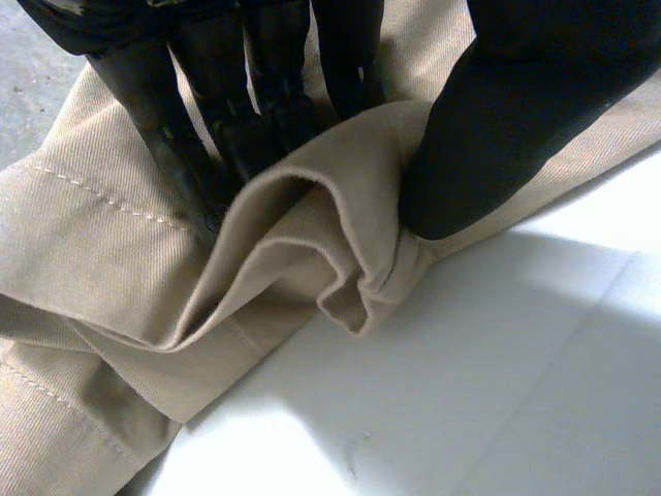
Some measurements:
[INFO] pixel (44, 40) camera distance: 18.1 in
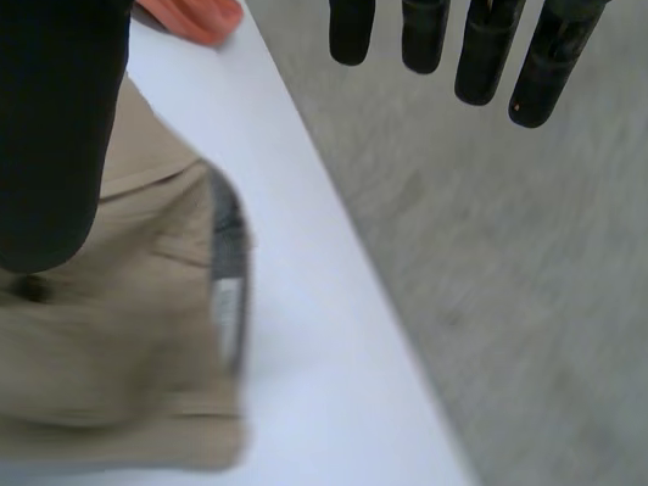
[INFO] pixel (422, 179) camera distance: 25.9 in
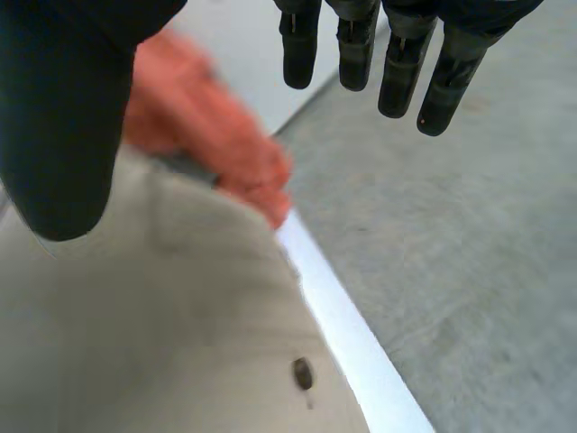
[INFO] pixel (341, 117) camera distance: 32.4 in
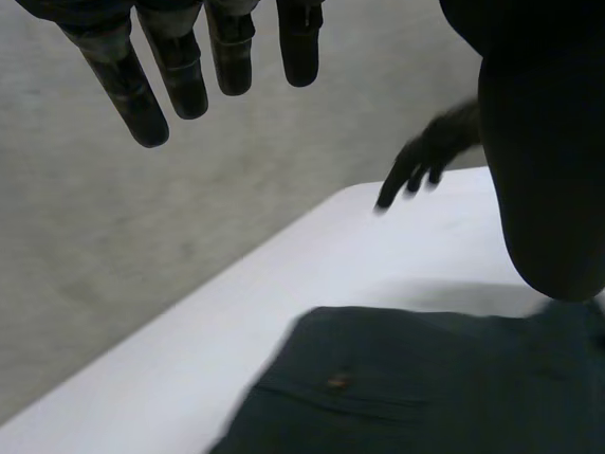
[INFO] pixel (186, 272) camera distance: 28.9 in
